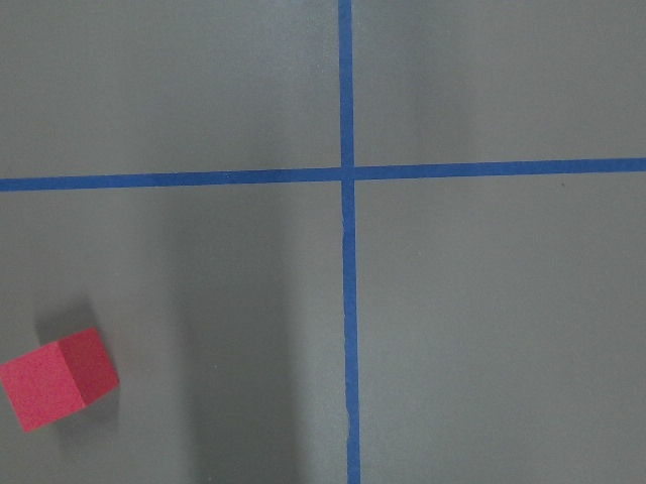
sensor-to-pixel (x=518, y=17) distance	35 cm.
pixel (x=149, y=405) distance to camera	37 cm.
estimated depth of pixel (x=389, y=237)	36 cm.
estimated depth of pixel (x=554, y=334)	35 cm.
